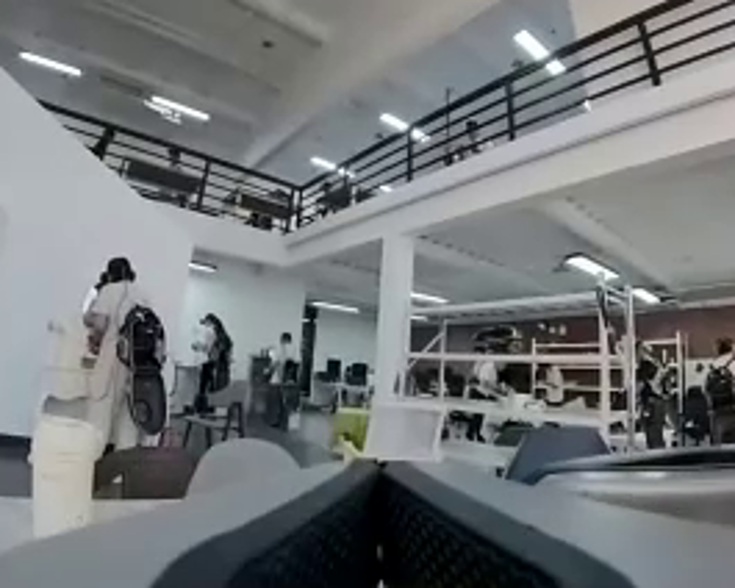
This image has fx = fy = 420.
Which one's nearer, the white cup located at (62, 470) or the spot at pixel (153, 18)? The white cup located at (62, 470) sits closer.
